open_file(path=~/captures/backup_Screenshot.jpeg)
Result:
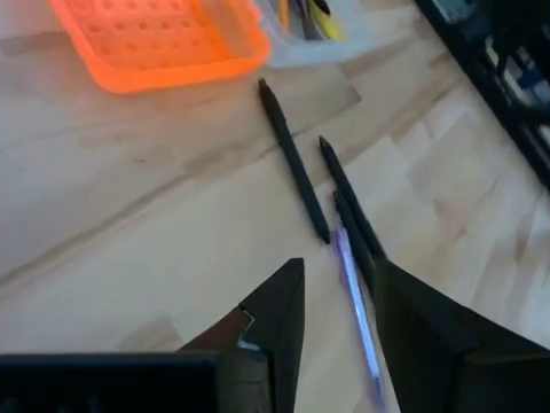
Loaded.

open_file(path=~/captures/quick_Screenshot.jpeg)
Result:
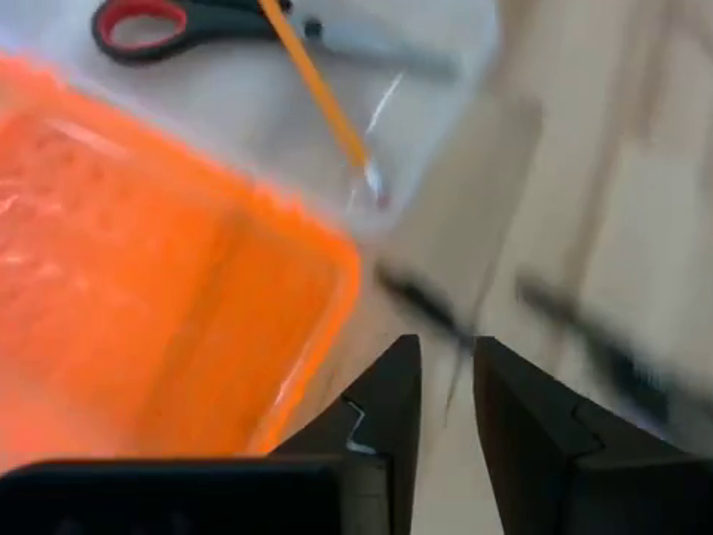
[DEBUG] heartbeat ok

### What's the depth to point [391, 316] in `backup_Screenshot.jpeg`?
8.5 centimeters

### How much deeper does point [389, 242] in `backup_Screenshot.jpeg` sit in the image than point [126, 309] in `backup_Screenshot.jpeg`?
11.2 centimeters

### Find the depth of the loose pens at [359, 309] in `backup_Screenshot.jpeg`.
27.4 centimeters

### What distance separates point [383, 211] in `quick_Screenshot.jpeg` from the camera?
26.4 centimeters

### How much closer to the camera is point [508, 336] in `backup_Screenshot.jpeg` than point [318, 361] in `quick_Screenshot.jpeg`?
18.7 centimeters

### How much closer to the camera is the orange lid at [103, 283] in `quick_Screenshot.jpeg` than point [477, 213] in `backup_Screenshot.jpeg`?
16.2 centimeters

